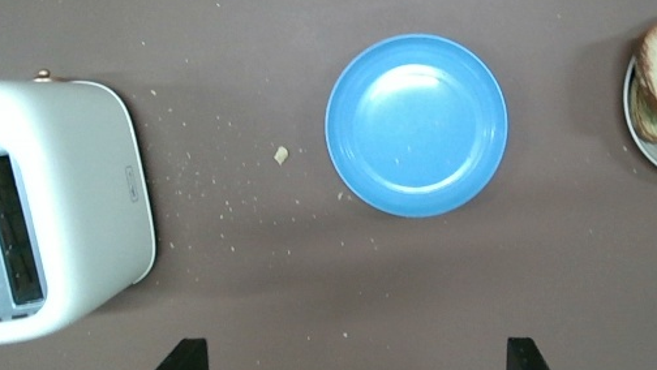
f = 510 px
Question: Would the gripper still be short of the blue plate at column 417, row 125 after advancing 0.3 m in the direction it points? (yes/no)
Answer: Yes

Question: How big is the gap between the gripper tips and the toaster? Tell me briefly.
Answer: Estimated at 0.370 m.

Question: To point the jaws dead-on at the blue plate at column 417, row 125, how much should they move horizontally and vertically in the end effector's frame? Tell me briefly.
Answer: Shift 0.039 m to the right and 0.062 m up.

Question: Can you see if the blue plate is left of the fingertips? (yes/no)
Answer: No

